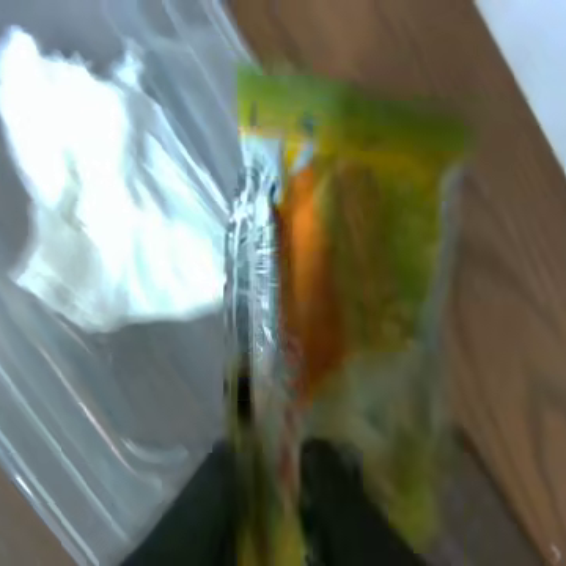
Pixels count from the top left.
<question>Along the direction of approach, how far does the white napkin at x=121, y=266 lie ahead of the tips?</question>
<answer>14.6 cm</answer>
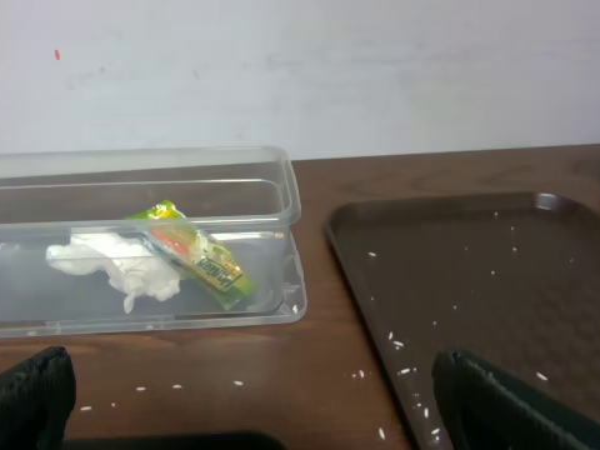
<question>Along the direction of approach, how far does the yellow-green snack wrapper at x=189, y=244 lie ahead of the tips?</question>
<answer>18.4 cm</answer>
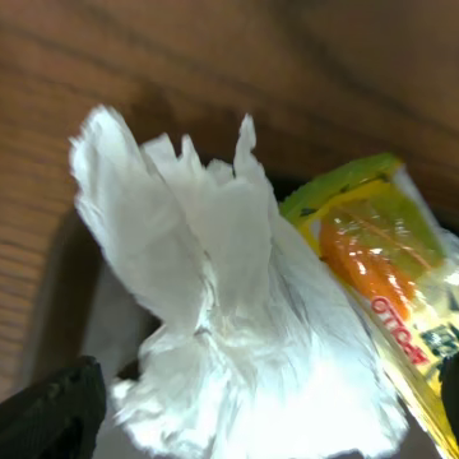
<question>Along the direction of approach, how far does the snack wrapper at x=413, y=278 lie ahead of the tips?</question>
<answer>5.6 cm</answer>
